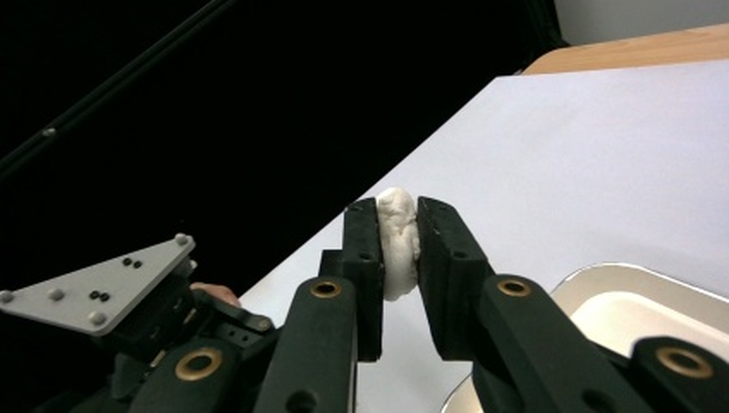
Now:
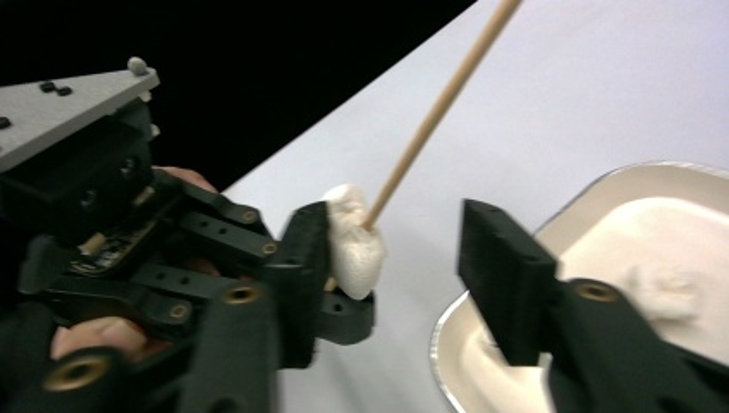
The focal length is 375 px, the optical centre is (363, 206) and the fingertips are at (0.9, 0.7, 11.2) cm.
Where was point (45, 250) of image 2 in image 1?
[125, 363]
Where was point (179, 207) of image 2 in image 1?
[213, 321]
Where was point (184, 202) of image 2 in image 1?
[216, 316]
